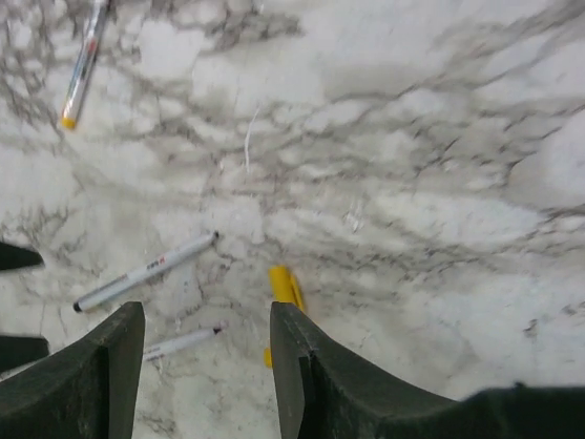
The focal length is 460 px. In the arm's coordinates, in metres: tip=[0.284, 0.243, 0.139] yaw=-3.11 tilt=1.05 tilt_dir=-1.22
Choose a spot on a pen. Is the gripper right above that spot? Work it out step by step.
Pen: at (100, 294)
Going straight down, the gripper lands at: (320, 305)
Gap right in the image ≈ -0.157 m
Gap up in the image ≈ 0.008 m
Image right, in the arm's axes = (cos(yaw), sin(yaw)) = (cos(-3.11), sin(-3.11)) = (-1.000, -0.032)
Image up, in the arm's axes = (-sin(yaw), cos(yaw)) = (0.032, -1.000)
Move = gap right × image right + gap up × image up = -0.157 × (-1.000, -0.032) + 0.008 × (0.032, -1.000) = (0.157, -0.003) m
New position = tip + move = (0.284, 0.243) + (0.157, -0.003) = (0.441, 0.240) m
Distance to move = √(0.157² + (-0.003)²) = 0.157 m
Lined up (within 0.02 m)? 0.157 ≥ 0.02, so no
